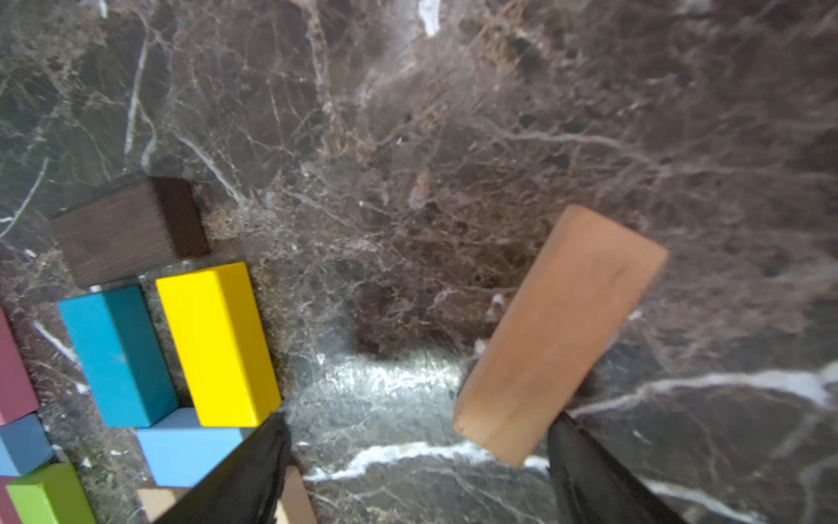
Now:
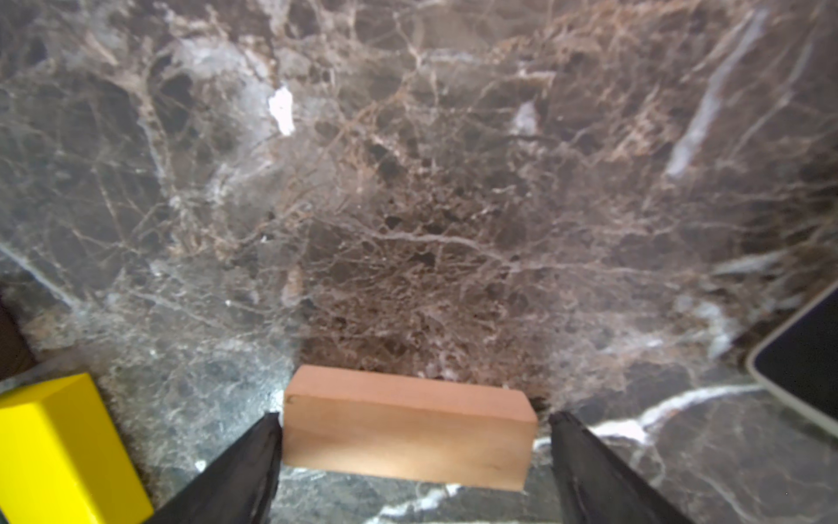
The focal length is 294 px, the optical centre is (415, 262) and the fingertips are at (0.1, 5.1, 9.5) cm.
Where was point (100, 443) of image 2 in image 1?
[250, 321]
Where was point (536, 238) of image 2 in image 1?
[696, 136]
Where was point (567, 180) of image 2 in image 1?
[746, 65]
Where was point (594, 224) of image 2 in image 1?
[779, 118]
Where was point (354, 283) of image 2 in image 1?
[480, 186]
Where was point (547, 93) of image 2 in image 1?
out of view
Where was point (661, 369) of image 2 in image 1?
out of view
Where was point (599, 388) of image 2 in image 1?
[764, 326]
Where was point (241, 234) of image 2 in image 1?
[379, 136]
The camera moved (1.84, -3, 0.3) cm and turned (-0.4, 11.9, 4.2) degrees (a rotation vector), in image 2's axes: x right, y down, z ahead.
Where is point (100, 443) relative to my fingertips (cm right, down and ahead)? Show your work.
In image 1: (250, 321)
Lens distortion: small
With the camera's turn undone = (250, 321) rotated by (0.4, -11.9, -4.2) degrees = (164, 344)
Parallax in y = 344 - 443 = -99 px
Pixels from centre = 344 - 262 = 82 px
Depth = (focal length · move down - pixels from centre · move ahead) / parallax = (294 · (-3) - 82 · 0.3) / (-99) = (-882 - 24.6) / (-99) = -906.6 / (-99) = 9.2 cm
Right of the camera ≈ -9.9 cm
Down from the camera ≈ 5.3 cm
Offset = (right, down, depth) - fingertips = (-9.9, 5.3, 9.2) - (0.1, 5.1, 9.5) = (-10.0, 0.2, -0.3) cm
If I closed now, would that point be between the fingertips? no
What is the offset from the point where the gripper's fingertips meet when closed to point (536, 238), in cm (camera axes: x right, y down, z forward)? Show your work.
In image 1: (696, 136)
Lens distortion: small
With the camera's turn undone = (696, 136) rotated by (0.4, -11.9, -4.2) degrees = (590, 137)
Parallax in y = 137 - 238 = -101 px
Pixels from centre = 137 - 262 = -125 px
Depth = (focal length · move down - pixels from centre · move ahead) / parallax = (294 · (-3) - (-125) · 0.3) / (-101) = (-882 - (-37.5)) / (-101) = -844.5 / (-101) = 8.4 cm
Right of the camera = (x - centre x) · depth / focal length = (536 - 415) · 8.4 / 294 = 3.5 cm
Down from the camera = (y - centre y) · depth / focal length = (238 - 262) · 8.4 / 294 = -0.7 cm
Offset = (right, down, depth) - fingertips = (3.5, -0.7, 8.4) - (0.1, 5.1, 9.5) = (3.4, -5.8, -1.1) cm
If I closed now, would that point be between the fingertips? no
